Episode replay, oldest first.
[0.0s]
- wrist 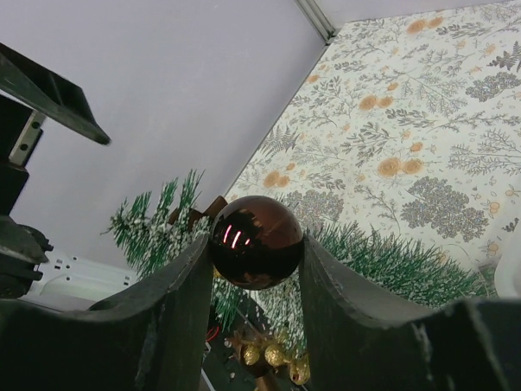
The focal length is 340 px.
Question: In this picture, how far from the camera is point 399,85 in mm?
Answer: 674 mm

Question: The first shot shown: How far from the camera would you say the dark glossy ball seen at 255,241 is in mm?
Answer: 119 mm

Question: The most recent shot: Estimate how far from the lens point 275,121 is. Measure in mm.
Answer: 985 mm

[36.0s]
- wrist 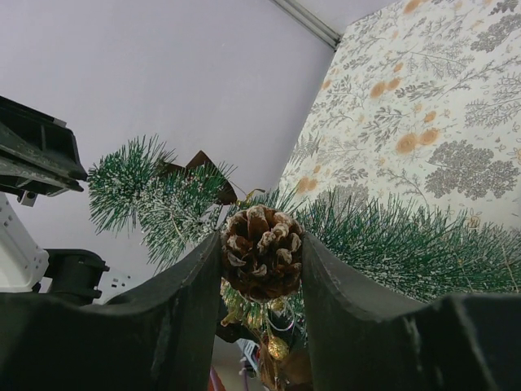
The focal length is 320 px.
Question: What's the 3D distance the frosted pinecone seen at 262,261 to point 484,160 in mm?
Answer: 412 mm

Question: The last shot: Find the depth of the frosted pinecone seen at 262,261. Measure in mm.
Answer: 133 mm

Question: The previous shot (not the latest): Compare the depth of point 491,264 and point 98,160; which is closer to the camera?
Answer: point 491,264

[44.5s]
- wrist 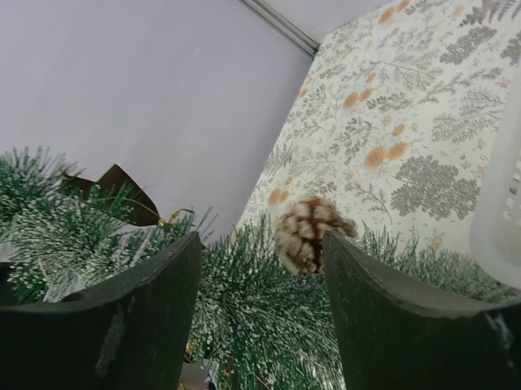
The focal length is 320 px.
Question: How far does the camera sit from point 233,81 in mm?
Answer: 867 mm

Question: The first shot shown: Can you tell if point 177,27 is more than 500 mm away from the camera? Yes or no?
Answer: yes

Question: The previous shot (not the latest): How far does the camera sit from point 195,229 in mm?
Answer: 208 mm

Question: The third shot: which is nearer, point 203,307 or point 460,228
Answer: point 203,307

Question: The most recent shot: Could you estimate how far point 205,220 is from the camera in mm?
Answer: 898 mm

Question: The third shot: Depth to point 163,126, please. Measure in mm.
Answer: 812 mm

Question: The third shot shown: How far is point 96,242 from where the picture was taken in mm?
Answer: 185 mm

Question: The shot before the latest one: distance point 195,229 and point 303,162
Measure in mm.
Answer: 627 mm

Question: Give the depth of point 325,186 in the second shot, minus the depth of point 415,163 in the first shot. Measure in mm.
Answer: 124 mm

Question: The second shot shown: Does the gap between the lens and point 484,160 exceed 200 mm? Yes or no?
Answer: yes

